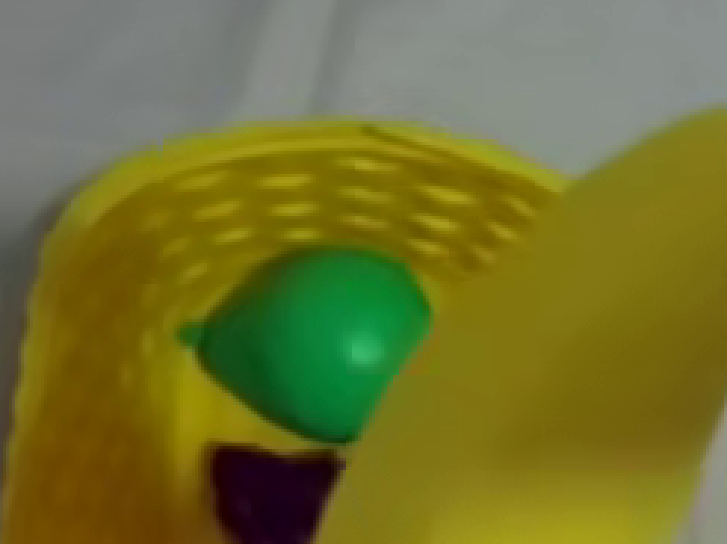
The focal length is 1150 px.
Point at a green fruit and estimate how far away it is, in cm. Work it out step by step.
Location: (305, 341)
Edge pixels: (254, 410), (359, 253)
Span in the image = sqrt((359 - 254)**2 + (410 - 253)**2) = 189 px
Actual span ~ 6.9 cm
Distance = focal length * actual span / span in the image = 1150 * 6.9 / 189 = 42.0 cm
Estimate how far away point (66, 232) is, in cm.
34.0
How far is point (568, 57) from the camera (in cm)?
46.6
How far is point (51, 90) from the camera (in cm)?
47.4
